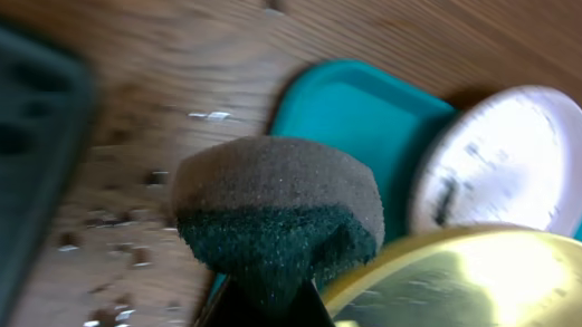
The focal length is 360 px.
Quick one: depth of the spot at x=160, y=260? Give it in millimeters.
Around 238 mm.
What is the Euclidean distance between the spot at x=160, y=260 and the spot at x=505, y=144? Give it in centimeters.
Around 28.7 cm.
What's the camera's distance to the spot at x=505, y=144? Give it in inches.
Around 12.3 in.
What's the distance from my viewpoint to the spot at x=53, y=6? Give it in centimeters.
Around 18.5 cm.
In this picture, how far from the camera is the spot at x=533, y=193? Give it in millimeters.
Around 342 mm.
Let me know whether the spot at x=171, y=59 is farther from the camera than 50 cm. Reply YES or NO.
NO.
